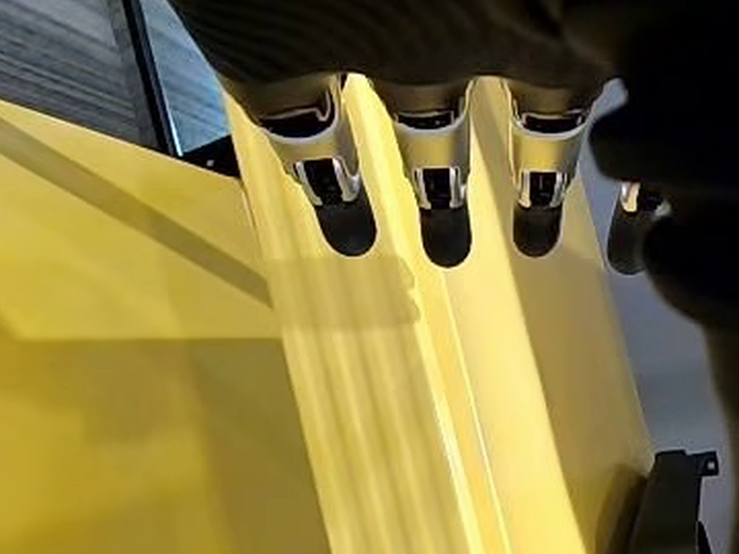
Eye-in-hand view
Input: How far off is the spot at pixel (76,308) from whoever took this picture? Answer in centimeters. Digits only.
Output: 52.6
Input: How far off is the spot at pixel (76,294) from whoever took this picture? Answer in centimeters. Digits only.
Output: 53.2
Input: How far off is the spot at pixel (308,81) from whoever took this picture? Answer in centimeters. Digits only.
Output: 11.5
